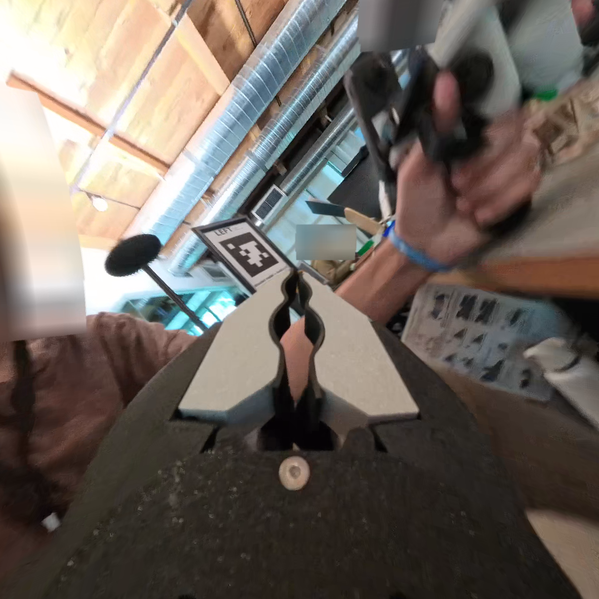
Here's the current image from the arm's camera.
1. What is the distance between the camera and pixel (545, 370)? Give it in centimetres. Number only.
14.8
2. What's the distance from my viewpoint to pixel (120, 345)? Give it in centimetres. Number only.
34.4
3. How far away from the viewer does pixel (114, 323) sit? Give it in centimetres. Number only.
35.7
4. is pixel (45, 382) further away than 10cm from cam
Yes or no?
Yes
